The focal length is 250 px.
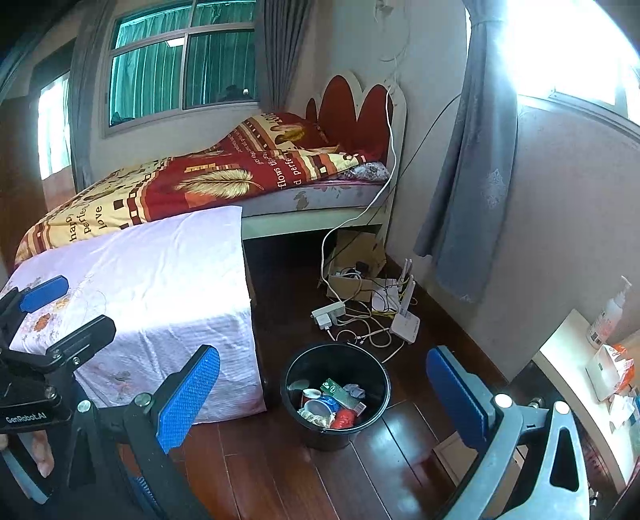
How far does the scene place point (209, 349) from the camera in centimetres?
10.1

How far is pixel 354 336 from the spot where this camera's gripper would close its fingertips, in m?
0.822

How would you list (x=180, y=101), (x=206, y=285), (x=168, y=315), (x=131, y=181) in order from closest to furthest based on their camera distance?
(x=168, y=315) < (x=206, y=285) < (x=131, y=181) < (x=180, y=101)

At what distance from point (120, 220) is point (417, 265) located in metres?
1.276

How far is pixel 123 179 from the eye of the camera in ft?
3.557

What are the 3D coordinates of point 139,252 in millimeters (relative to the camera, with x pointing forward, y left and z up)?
(531, 499, 63)

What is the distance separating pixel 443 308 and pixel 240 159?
3.964 feet

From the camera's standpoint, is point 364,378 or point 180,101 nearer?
point 364,378

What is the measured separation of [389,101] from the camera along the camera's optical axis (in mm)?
904

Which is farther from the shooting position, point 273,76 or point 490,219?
point 273,76

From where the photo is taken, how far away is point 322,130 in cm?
158.0

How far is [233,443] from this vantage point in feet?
1.792

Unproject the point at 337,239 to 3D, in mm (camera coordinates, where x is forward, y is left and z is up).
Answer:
(1230, -73, 181)

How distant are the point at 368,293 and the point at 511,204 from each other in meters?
0.690

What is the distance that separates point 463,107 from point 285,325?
99.0 centimetres

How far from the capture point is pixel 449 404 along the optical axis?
82mm

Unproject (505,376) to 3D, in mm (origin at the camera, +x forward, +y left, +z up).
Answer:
(649, -656, -362)

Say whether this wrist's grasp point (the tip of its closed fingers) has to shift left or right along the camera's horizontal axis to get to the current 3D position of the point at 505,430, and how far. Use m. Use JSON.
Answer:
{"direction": "right", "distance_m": 0.057}

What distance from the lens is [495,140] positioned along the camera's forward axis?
0.433m

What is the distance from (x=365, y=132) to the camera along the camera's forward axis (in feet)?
3.704

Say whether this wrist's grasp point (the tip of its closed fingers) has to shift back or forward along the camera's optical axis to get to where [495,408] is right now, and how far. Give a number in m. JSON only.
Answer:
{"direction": "back", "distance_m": 0.068}

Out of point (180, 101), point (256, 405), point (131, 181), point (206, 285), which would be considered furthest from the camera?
point (180, 101)

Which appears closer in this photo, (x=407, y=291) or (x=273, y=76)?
(x=407, y=291)

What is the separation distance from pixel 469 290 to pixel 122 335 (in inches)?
33.25

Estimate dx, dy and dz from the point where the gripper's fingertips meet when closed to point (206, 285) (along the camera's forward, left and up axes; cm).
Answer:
(30.3, 22.3, 1.9)

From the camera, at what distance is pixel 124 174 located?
1.274 meters

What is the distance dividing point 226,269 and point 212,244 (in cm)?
13.7
